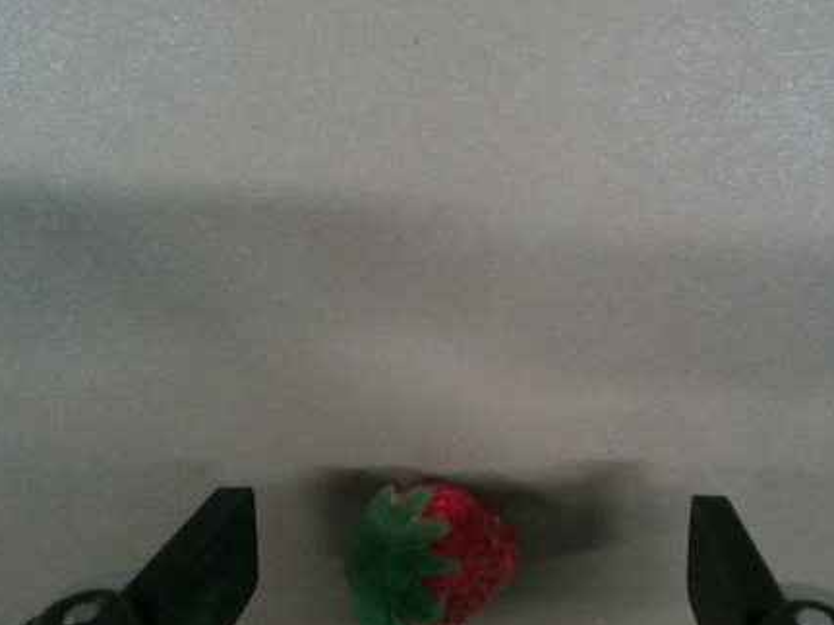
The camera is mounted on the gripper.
Along the viewing direction, how far away is the strawberry? I need it in m. No need to be exact.

around 0.15 metres

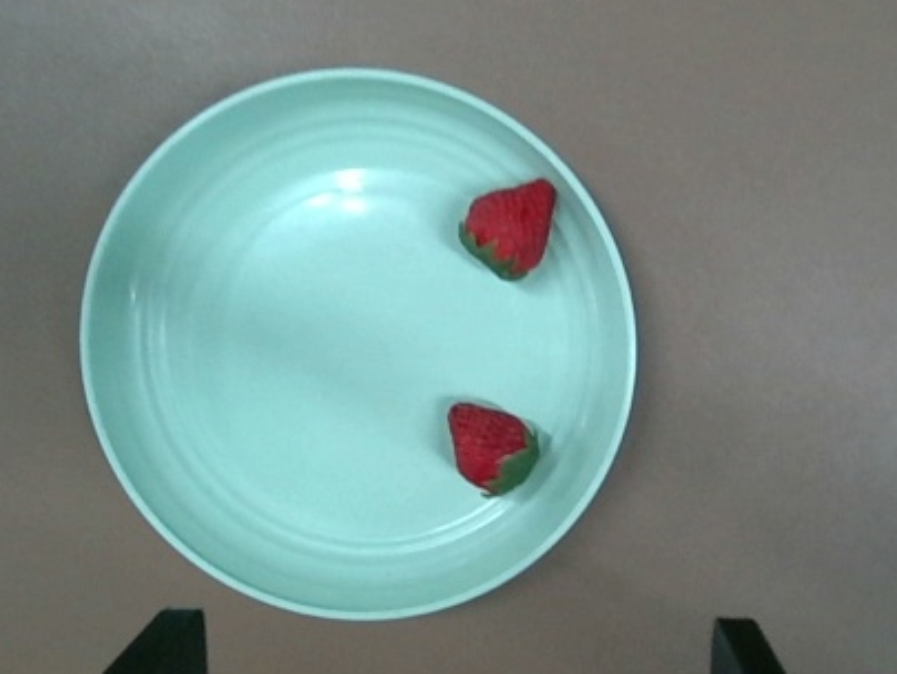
Along the viewing direction, how far away is the strawberry at (503, 231)? I need it in m. No need to be exact.

around 0.30 metres

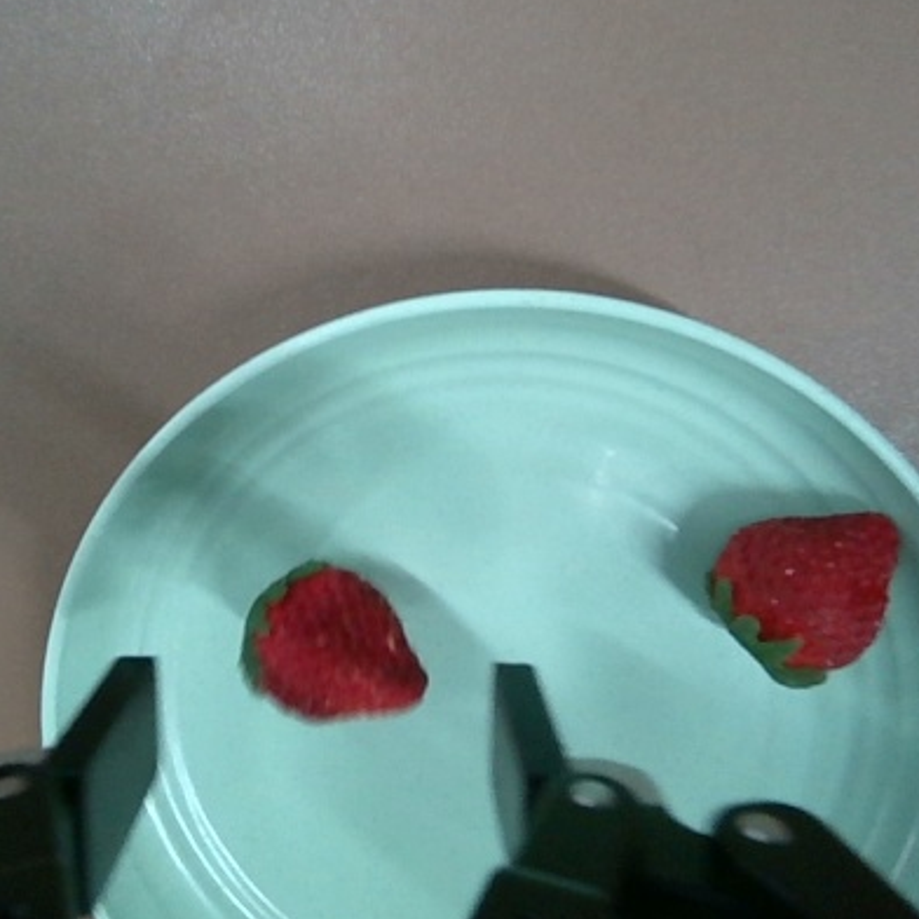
Along the viewing direction, how far away is the plate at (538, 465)? I need it in m. No need to be exact.

around 0.20 metres

